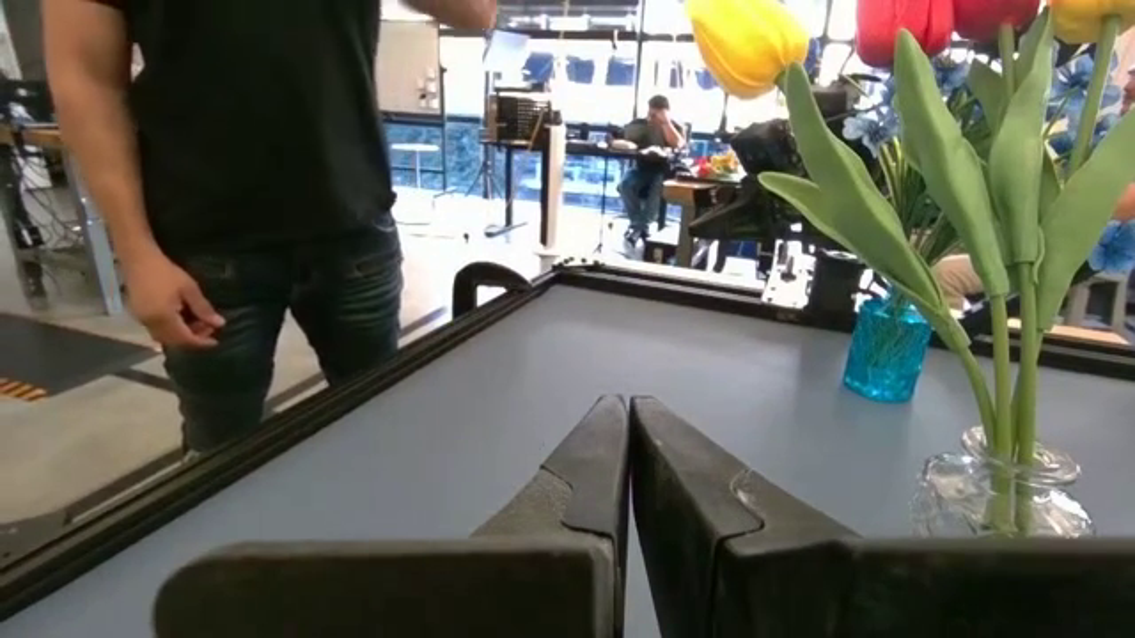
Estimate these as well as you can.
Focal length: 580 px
Tip to tip, the broad leaf at [944, 156] measures about 0.088m.
From where the picture was taken, the broad leaf at [944, 156] is about 0.205m away.
The estimated depth of the green stem at [1086, 116] from the camera is 0.208m.
